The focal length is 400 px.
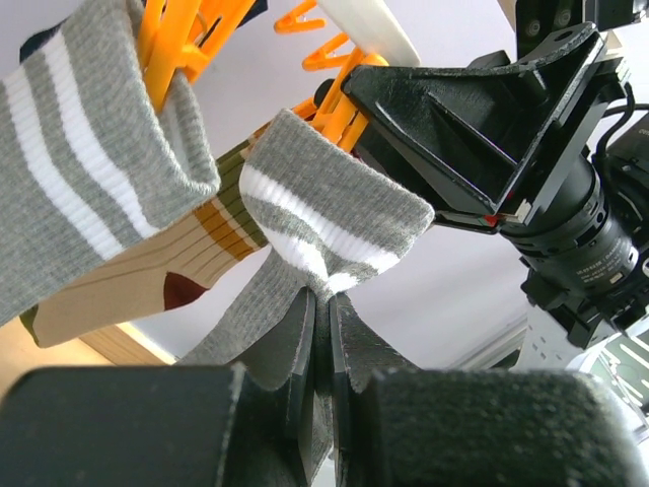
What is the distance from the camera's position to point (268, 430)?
5.1 cm

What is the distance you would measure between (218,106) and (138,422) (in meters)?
0.592

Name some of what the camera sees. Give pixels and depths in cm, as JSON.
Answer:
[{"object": "beige sock", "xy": [133, 275], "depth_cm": 34.4}]

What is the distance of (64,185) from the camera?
0.333 feet

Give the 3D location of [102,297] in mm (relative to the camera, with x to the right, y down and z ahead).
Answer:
(-187, 46, 336)

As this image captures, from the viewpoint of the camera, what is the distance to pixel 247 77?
1.829ft

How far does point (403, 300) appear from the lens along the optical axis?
2.509 feet

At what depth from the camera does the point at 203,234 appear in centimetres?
34.9

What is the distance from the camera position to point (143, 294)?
0.344 metres

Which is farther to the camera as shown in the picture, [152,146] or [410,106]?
[410,106]

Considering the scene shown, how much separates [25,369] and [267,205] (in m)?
0.406

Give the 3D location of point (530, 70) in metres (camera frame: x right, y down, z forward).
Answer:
(0.077, -0.064, 0.147)

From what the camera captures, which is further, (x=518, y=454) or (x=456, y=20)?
(x=456, y=20)

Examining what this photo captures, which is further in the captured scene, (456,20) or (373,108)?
(456,20)

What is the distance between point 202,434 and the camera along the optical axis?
0.031 meters

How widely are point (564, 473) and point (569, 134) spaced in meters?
0.162

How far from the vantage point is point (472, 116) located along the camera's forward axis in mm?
152

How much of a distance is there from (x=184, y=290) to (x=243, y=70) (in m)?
0.342
